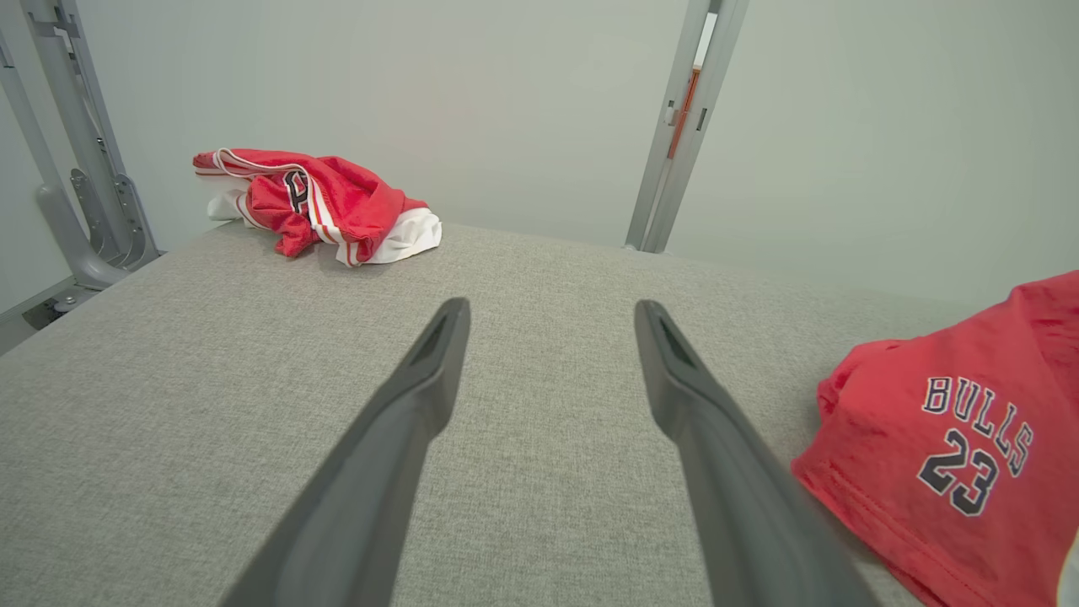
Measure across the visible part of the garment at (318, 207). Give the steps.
Real size ≈ 20.9 cm
Endpoints: (223, 192), (441, 227)
Size in the image = √((441 − 223)² + (227 − 192)²) = 221 px
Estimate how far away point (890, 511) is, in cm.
18.5
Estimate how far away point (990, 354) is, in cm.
20.2
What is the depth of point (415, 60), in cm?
64.7
